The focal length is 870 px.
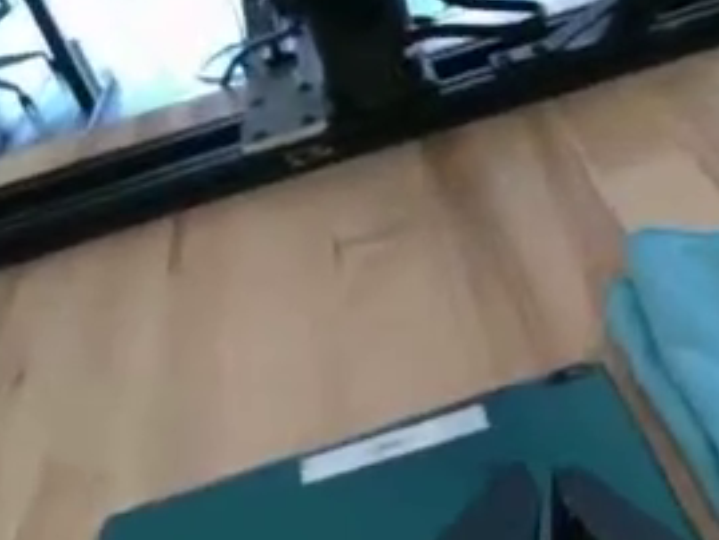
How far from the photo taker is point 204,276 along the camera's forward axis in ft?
1.524

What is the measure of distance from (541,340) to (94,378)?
8.34 inches

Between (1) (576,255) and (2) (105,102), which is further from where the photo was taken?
(2) (105,102)

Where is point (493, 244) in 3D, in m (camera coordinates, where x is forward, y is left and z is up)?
(0.405, -0.063, 0.012)

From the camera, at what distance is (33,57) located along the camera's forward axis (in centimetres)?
352.1

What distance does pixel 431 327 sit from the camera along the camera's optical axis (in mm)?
369

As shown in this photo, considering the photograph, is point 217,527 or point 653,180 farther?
point 653,180

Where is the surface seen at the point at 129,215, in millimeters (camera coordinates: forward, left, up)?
(539, 134, 31)

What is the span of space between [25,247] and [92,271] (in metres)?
0.064

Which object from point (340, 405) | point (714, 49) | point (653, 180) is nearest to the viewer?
point (340, 405)

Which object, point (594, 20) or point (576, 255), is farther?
point (594, 20)

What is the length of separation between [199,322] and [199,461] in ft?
0.328

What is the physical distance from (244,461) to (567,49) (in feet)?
1.025

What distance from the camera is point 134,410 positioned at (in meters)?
0.387

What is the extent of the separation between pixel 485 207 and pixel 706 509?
221mm

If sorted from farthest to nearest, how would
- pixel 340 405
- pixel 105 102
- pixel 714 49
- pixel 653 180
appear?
pixel 105 102 > pixel 714 49 > pixel 653 180 > pixel 340 405

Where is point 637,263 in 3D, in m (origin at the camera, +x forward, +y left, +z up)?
(0.321, -0.106, 0.003)

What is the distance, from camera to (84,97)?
10.836ft

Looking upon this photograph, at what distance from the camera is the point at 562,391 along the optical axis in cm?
30.5

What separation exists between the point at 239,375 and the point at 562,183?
0.184 m

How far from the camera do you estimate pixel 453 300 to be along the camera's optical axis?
0.379 metres

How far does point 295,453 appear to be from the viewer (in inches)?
13.00

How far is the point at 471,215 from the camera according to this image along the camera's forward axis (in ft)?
1.423
